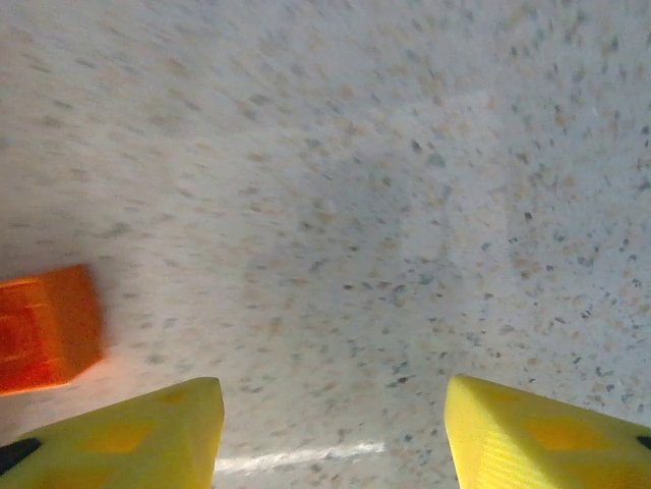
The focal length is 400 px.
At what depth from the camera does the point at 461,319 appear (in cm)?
12.3

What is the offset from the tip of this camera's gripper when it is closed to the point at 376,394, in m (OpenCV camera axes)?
(0.015, 0.013, 0.036)

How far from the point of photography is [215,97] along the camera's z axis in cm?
11.8

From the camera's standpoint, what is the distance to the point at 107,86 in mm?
119

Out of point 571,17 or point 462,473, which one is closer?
point 462,473

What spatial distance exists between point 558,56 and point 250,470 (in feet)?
0.527

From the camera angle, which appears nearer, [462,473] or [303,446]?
[462,473]

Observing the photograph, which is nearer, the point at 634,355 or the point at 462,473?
the point at 462,473

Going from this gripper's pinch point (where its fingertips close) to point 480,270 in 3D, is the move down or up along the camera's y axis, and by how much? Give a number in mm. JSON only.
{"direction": "up", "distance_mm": 28}

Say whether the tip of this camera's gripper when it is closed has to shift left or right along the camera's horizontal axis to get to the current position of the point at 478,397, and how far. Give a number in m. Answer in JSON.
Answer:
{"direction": "right", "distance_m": 0.028}

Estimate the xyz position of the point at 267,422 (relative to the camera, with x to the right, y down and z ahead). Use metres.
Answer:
(-0.020, 0.058, 0.133)

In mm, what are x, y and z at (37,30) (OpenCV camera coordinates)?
(-87, -66, 118)

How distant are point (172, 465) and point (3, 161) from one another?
11.6 centimetres

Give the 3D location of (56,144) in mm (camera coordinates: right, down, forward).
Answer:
(-85, -33, 123)

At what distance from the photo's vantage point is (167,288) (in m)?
0.128

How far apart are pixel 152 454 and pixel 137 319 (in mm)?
79

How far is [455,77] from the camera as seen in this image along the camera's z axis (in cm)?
11.3

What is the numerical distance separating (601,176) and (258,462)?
14.1 centimetres

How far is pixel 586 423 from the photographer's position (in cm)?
6.7

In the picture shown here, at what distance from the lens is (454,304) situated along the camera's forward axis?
0.402 ft

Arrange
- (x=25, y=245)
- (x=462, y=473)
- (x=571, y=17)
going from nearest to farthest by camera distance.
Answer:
1. (x=462, y=473)
2. (x=571, y=17)
3. (x=25, y=245)

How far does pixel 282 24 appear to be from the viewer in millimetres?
114

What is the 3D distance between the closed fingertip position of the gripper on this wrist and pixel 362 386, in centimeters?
3.8

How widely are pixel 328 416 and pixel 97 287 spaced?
0.284 ft

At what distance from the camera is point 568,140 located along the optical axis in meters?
0.113

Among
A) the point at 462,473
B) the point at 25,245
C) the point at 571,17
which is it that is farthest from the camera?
the point at 25,245

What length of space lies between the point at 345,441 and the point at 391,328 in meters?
0.042
